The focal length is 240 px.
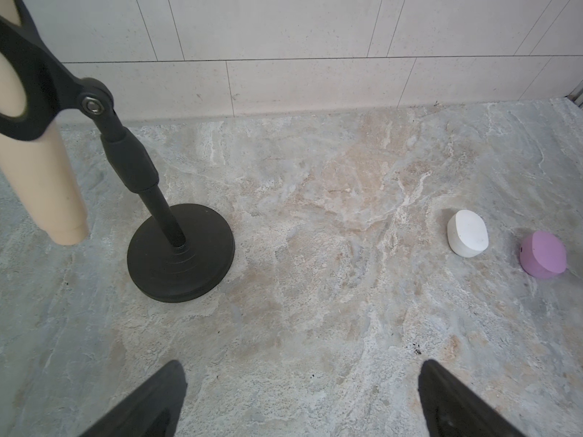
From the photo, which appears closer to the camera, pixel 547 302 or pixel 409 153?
pixel 547 302

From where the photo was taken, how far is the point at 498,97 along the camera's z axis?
484 mm

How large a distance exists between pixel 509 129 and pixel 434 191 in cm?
23.8

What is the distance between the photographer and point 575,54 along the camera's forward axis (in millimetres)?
440

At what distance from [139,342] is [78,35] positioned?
35.7 centimetres

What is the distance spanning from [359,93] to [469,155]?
0.209 metres

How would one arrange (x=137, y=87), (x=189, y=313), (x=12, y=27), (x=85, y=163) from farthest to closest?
(x=137, y=87) > (x=85, y=163) > (x=189, y=313) > (x=12, y=27)

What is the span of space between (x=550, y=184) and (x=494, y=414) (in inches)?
18.71

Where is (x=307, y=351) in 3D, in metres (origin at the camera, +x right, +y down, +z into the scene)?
(0.015, 0.120, 0.229)

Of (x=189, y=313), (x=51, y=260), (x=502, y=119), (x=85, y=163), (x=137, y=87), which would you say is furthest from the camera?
(x=502, y=119)

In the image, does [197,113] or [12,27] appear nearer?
[12,27]

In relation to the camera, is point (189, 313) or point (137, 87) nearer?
point (189, 313)

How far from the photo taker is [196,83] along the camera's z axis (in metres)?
0.386

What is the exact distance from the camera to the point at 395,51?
39.4cm

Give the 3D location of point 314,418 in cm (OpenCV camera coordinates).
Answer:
(2.0, 16.1, 20.2)

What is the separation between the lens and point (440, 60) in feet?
1.360

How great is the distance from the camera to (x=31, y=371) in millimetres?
215

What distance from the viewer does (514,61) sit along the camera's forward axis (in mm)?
434

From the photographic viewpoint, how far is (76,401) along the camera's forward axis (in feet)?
0.670

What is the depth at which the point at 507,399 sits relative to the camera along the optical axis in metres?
0.212

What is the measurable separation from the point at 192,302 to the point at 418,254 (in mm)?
261

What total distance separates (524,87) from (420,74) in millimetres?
241

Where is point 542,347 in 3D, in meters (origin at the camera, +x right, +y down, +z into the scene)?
(0.264, 0.127, 0.238)
